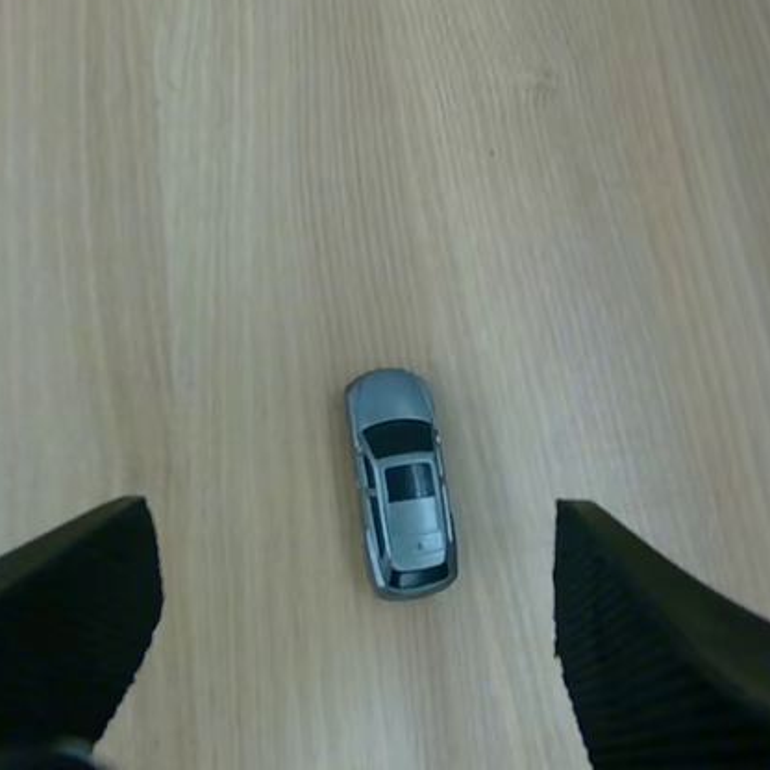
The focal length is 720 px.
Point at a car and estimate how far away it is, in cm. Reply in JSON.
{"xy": [409, 539], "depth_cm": 20.1}
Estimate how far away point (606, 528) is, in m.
0.100
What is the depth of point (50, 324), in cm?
22.1
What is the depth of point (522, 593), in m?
0.223
